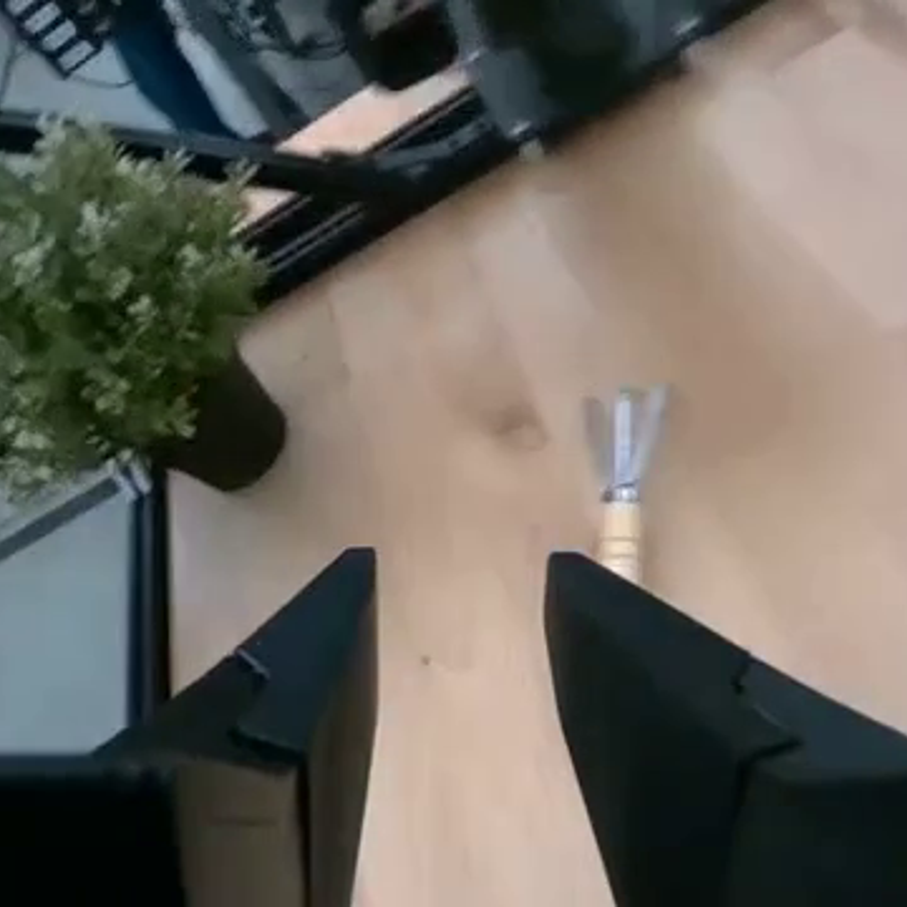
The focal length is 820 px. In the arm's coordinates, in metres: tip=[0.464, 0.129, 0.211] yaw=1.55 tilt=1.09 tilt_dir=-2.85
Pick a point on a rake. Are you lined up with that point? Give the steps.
Rake: pixel (623, 492)
Going straight down, the gripper lands at: (780, 866)
Offset right in the picture: about -0.021 m
Offset up in the picture: about 0.141 m
Picture right, in the arm's axes = (cos(yaw), sin(yaw)) = (cos(1.55), sin(1.55)) = (0.021, 1.000)
Picture up, in the arm's axes = (-sin(yaw), cos(yaw)) = (-1.000, 0.021)
Move = offset right * picture right + offset up * picture up = -0.021 * (0.021, 1.000) + 0.141 * (-1.000, 0.021) = (-0.141, -0.018) m
Target = tip + move = (0.464, 0.129) + (-0.141, -0.018) = (0.323, 0.111) m
Distance to move = sqrt((-0.141)^2 + (-0.018)^2) = 0.142 m
Lined up (within 0.02 m)? 0.142 >= 0.02, so no
